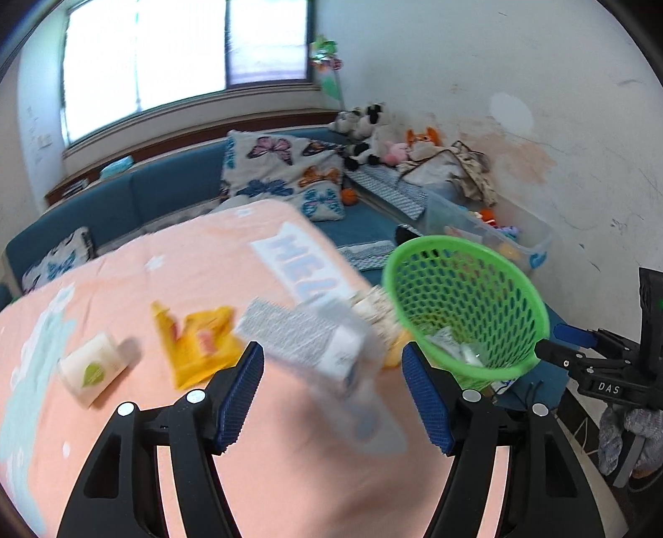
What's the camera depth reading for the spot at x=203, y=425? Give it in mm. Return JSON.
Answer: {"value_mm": 61}
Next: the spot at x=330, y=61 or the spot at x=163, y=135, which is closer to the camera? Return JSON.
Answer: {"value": "spot at x=330, y=61"}
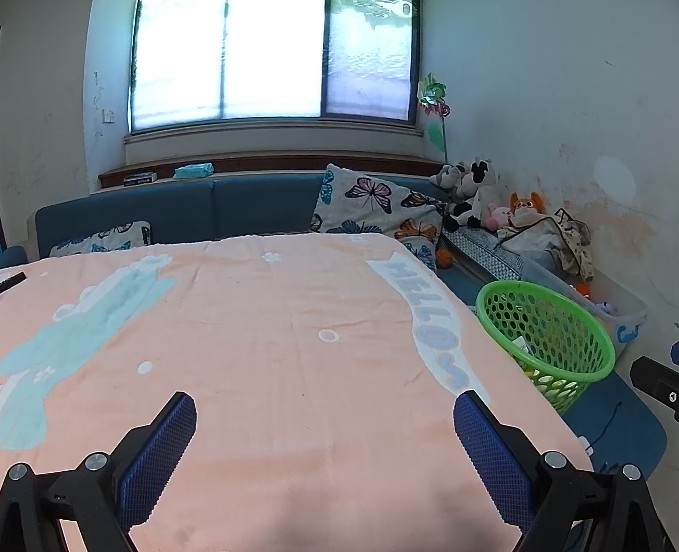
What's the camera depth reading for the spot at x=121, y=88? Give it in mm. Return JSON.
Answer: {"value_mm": 1480}
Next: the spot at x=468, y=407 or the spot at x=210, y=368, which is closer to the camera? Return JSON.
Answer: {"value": "spot at x=468, y=407"}
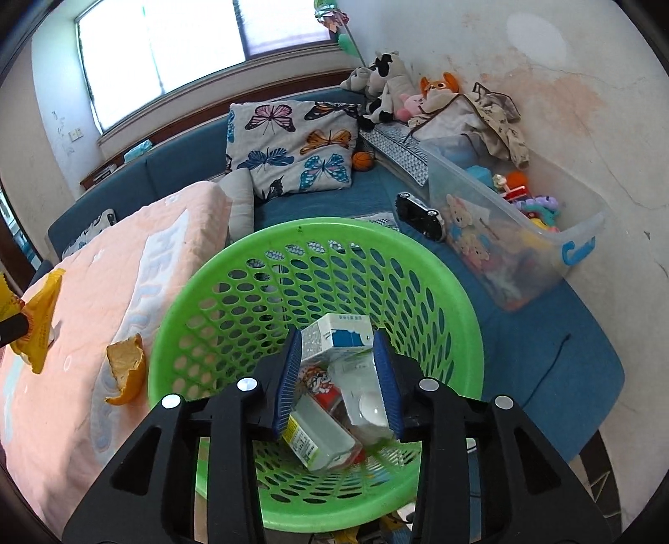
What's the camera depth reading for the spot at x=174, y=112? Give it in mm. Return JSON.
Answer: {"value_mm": 1327}
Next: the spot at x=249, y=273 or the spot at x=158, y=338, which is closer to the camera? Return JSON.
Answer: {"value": "spot at x=158, y=338"}
